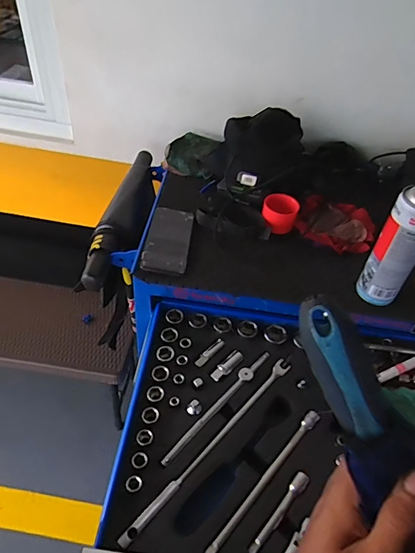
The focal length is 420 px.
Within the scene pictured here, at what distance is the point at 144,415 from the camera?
0.61 m

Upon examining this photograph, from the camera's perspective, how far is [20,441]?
1.57 meters

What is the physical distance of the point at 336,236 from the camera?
0.80 metres

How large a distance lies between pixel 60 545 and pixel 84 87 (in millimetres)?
1292

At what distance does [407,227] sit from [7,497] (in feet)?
4.51

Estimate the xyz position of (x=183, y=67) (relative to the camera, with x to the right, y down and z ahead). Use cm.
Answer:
(-5.8, -51.5, 103.7)

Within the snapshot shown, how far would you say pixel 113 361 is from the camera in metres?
1.21

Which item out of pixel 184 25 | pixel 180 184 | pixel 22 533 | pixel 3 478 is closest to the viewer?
pixel 180 184

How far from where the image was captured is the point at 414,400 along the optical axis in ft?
2.16

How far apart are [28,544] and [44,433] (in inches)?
16.51

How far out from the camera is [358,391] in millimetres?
252

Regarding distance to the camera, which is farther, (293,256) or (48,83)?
(48,83)

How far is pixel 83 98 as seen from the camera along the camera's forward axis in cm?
107.6

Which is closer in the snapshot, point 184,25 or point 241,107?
point 184,25

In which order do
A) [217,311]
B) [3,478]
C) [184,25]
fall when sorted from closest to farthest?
[217,311] → [184,25] → [3,478]

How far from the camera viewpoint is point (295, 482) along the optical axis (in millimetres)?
572

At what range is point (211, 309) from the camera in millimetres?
741

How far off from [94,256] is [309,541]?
601 millimetres

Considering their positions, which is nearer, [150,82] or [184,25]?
[184,25]

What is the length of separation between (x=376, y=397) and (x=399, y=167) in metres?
0.78

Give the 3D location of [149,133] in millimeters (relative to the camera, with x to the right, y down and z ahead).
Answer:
(-159, -393, 1159)

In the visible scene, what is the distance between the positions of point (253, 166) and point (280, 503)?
599mm

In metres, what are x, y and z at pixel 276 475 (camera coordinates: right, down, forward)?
(0.097, 0.278, 0.585)
